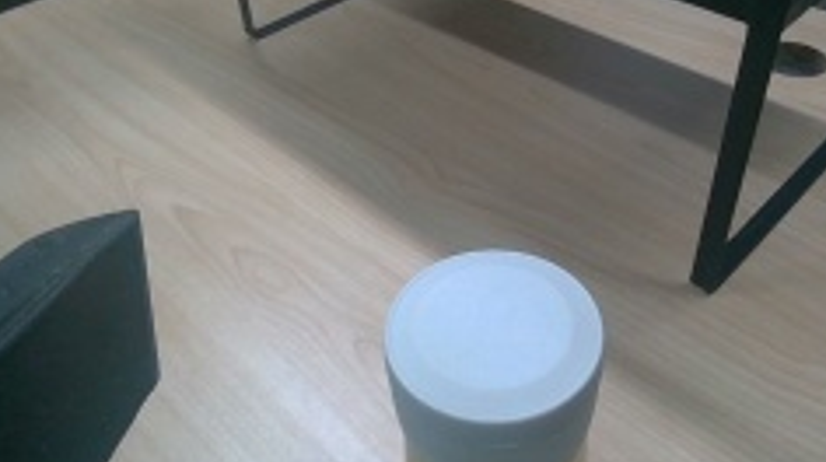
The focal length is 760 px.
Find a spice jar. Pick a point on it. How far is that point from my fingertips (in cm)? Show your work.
Where the fingertips would meet: at (506, 243), depth ≈ 11.2 cm
Spice jar: at (495, 442), depth ≈ 21.5 cm
Forward = object depth - fingertip depth = 21.5 - 11.2 = 10.3 cm
Right of the fingertips ≈ 0.5 cm
Down from the fingertips ≈ 6.4 cm
Straight-line distance = √(forward² + right² + down²) = √(10.3² + 0.5² + 6.4²) = 12.1 cm
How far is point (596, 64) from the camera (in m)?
0.653
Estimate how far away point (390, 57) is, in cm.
68.2
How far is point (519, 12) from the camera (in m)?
0.732
